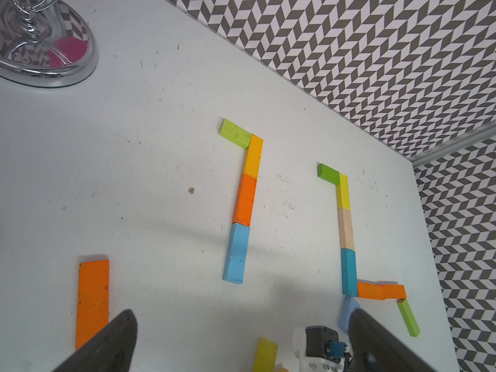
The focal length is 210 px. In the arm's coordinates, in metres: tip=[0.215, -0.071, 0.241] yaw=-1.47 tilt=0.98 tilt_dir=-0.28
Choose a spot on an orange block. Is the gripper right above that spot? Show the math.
Orange block: at (94, 271)
Spot straight below the gripper: (147, 299)
Error right in the image: about -0.066 m
Error up in the image: about 0.028 m
Image right, in the arm's axes = (cos(yaw), sin(yaw)) = (cos(-1.47), sin(-1.47)) = (0.101, -0.995)
Image up, in the arm's axes = (-sin(yaw), cos(yaw)) = (0.995, 0.101)
Move = error right * image right + error up * image up = -0.066 * (0.101, -0.995) + 0.028 * (0.995, 0.101) = (0.021, 0.068) m
Goal = tip + move = (0.215, -0.071) + (0.021, 0.068) = (0.236, -0.003) m
Distance to move = sqrt(0.021^2 + 0.068^2) = 0.071 m
Lined up (within 0.02 m)? 0.071 >= 0.02, so no
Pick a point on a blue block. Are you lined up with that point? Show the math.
Blue block: at (239, 236)
Spot straight below the gripper: (147, 299)
Error right in the image: about 0.126 m
Error up in the image: about 0.085 m
Image right, in the arm's axes = (cos(yaw), sin(yaw)) = (cos(-1.47), sin(-1.47)) = (0.101, -0.995)
Image up, in the arm's axes = (-sin(yaw), cos(yaw)) = (0.995, 0.101)
Move = error right * image right + error up * image up = 0.126 * (0.101, -0.995) + 0.085 * (0.995, 0.101) = (0.097, -0.117) m
Goal = tip + move = (0.215, -0.071) + (0.097, -0.117) = (0.312, -0.188) m
Distance to move = sqrt(0.097^2 + (-0.117)^2) = 0.152 m
Lined up (within 0.02 m)? 0.152 >= 0.02, so no
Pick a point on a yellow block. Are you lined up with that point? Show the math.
Yellow block: at (254, 151)
Spot straight below the gripper: (147, 299)
Error right in the image: about 0.160 m
Error up in the image: about 0.244 m
Image right, in the arm's axes = (cos(yaw), sin(yaw)) = (cos(-1.47), sin(-1.47)) = (0.101, -0.995)
Image up, in the arm's axes = (-sin(yaw), cos(yaw)) = (0.995, 0.101)
Move = error right * image right + error up * image up = 0.160 * (0.101, -0.995) + 0.244 * (0.995, 0.101) = (0.259, -0.135) m
Goal = tip + move = (0.215, -0.071) + (0.259, -0.135) = (0.474, -0.206) m
Distance to move = sqrt(0.259^2 + (-0.135)^2) = 0.292 m
Lined up (within 0.02 m)? 0.292 >= 0.02, so no
